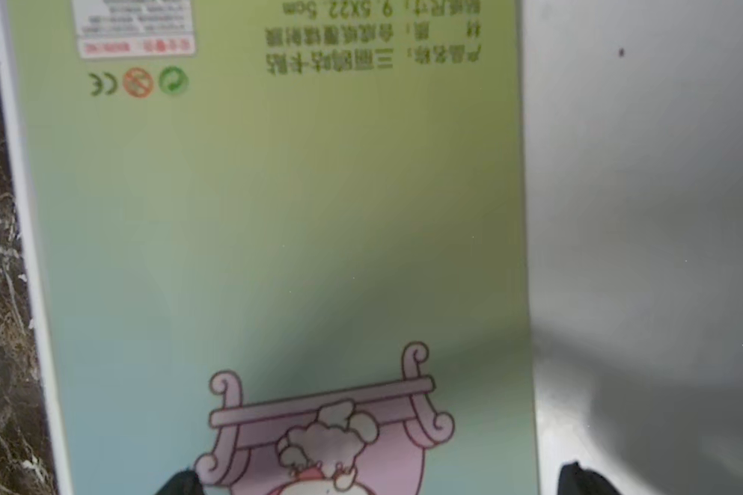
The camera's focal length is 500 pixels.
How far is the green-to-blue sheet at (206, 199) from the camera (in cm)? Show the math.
Actual size ≈ 9.3 cm
Opposite edges: (24, 211), (523, 180)
Apparent size = √((523 - 24)² + (211 - 180)²) = 500 px
Distance from the camera = focal length · actual size / apparent size = 500 · 9.3 / 500 = 9.3 cm
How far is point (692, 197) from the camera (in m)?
0.092
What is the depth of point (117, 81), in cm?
8.6
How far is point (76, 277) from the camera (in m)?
0.087
